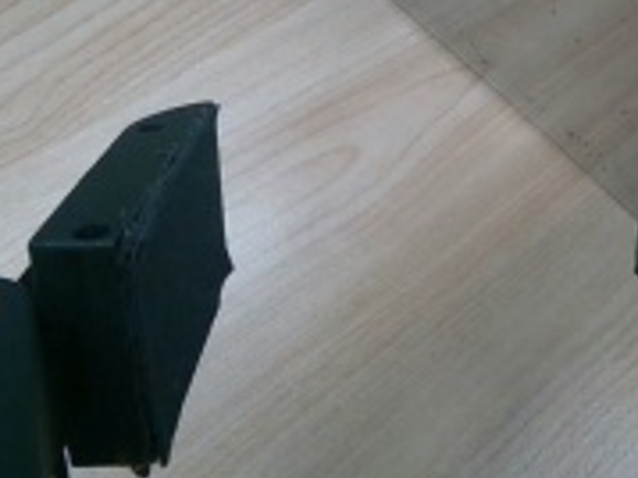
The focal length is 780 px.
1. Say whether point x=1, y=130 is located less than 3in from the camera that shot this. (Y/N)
N
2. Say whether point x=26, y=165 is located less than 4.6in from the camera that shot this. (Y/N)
N
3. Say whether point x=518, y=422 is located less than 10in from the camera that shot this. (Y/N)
Y
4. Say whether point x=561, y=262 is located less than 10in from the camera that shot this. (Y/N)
Y
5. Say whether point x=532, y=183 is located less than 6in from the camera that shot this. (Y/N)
N
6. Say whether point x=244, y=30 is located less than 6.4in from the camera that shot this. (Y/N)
N
